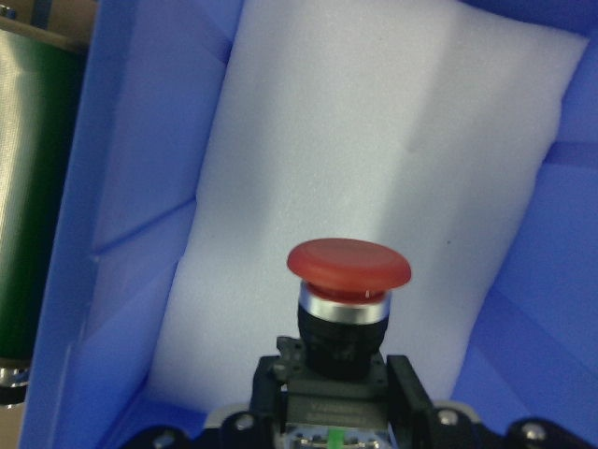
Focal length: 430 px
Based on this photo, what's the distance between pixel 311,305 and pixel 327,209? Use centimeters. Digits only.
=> 10.4
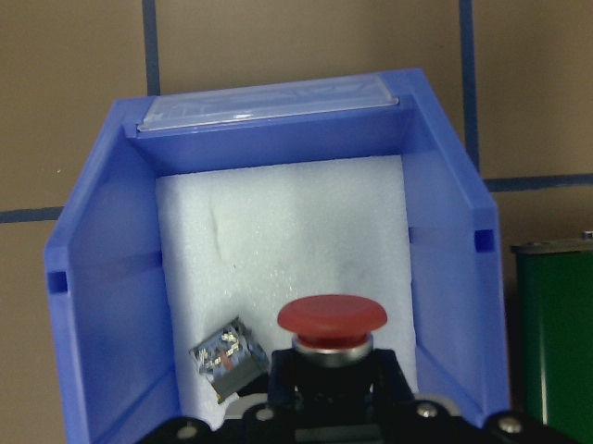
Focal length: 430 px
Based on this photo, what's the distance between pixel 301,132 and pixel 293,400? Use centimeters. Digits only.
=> 18.0
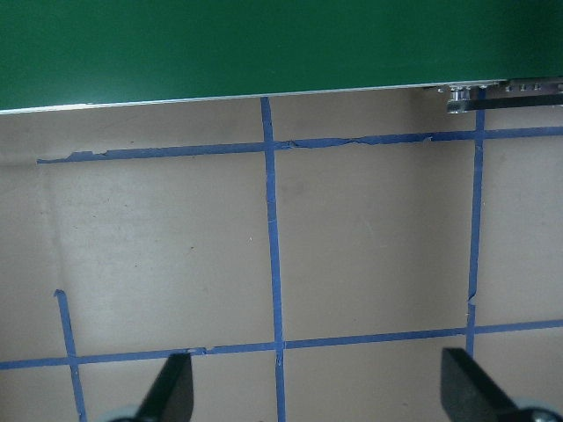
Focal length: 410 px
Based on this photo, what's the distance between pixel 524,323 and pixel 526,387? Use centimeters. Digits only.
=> 9.1
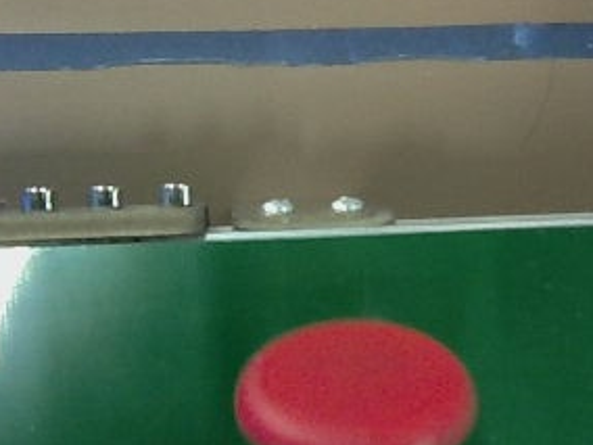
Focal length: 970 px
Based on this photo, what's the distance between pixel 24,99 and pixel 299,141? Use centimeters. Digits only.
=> 7.5
